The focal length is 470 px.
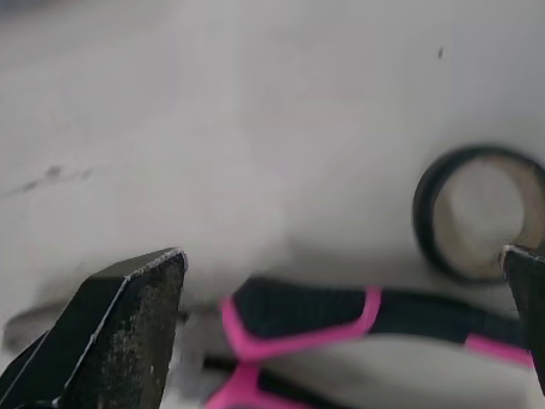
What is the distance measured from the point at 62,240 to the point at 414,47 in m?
0.12

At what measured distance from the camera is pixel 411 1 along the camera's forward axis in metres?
0.14

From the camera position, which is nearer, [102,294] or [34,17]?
[102,294]

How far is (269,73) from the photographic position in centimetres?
13.7

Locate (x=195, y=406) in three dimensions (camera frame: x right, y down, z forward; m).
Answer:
(-0.024, 0.062, 0.142)

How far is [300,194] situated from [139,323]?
0.243 ft

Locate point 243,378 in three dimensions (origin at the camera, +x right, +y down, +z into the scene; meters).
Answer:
(-0.008, 0.048, 0.128)

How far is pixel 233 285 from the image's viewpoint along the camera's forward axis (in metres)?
0.14

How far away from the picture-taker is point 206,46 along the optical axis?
135 mm

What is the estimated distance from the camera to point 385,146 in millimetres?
139

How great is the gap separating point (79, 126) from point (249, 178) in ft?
0.16

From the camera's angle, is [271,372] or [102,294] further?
[271,372]

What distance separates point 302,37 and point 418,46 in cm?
3.4

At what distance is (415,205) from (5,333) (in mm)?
127

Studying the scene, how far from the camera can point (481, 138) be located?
0.14 metres

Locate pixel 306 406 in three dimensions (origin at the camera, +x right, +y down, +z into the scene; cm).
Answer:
(1.0, 5.7, 12.8)

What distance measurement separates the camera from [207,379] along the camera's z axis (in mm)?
130

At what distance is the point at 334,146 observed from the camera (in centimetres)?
13.9

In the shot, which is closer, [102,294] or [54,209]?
[102,294]

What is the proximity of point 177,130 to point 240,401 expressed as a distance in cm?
7.8

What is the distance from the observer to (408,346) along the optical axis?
143 millimetres
